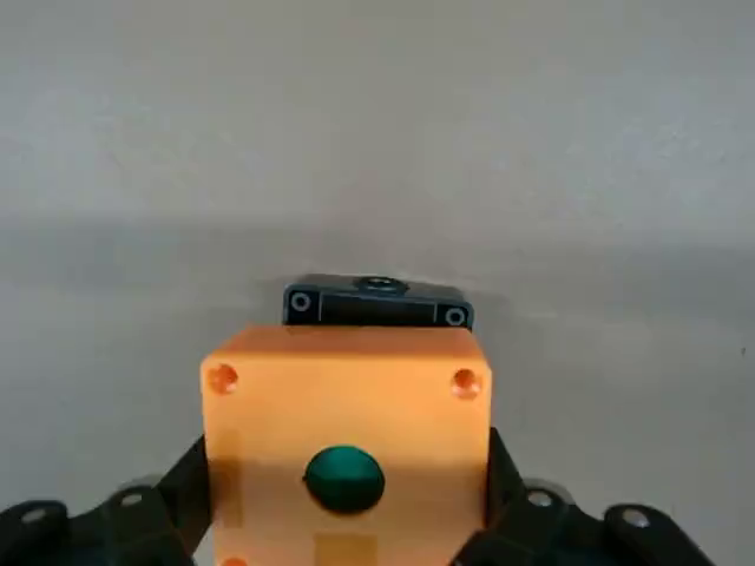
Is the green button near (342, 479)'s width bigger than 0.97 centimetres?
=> Yes
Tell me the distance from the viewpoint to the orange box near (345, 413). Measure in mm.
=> 119
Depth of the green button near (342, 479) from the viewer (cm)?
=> 12.1
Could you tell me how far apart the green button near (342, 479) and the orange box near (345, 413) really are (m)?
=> 0.019
